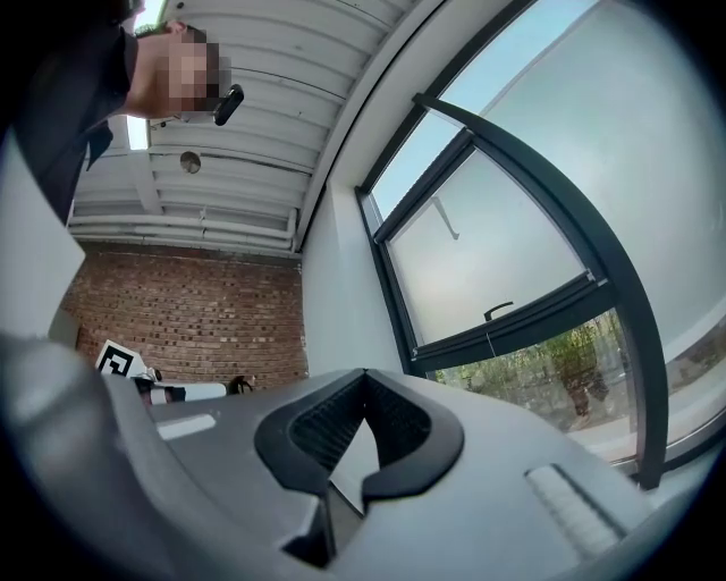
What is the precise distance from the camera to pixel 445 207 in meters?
0.770

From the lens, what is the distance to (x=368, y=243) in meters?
1.158

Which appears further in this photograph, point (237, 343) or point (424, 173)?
point (237, 343)

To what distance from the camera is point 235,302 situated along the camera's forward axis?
4.816ft

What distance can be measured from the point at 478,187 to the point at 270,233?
178.9cm

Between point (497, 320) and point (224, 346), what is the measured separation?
194.0 cm

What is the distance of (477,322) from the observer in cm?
61.3

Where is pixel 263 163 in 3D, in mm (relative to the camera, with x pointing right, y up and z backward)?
(-965, 1137, -1266)

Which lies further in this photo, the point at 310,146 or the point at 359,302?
the point at 310,146

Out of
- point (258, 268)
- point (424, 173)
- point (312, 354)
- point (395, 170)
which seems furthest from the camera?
point (258, 268)

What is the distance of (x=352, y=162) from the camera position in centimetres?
123.6

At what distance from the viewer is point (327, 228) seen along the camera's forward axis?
49.45 inches

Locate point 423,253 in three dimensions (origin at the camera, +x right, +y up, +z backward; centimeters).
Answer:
(30.7, 16.8, -88.5)

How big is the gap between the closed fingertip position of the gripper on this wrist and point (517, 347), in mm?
605

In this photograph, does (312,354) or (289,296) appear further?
(289,296)

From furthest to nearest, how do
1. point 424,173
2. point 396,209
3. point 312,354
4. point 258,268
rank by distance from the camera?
point 258,268, point 312,354, point 396,209, point 424,173

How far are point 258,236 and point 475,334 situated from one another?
1.995 meters

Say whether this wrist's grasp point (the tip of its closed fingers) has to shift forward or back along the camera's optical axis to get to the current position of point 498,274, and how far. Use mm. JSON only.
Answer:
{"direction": "forward", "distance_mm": 448}

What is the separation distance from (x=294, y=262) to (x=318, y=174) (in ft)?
3.602

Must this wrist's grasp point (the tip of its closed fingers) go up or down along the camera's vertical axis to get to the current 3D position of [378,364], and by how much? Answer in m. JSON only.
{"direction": "down", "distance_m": 0.322}

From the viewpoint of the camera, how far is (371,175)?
1.355 m

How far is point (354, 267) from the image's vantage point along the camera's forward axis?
980mm

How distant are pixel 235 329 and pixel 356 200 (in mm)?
1625

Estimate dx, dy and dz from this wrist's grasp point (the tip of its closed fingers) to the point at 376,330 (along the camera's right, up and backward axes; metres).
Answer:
(0.055, -0.179, -0.739)

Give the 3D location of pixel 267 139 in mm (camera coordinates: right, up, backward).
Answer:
(-855, 1258, -1080)

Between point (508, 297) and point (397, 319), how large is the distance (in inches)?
21.10

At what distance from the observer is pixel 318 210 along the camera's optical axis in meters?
1.599
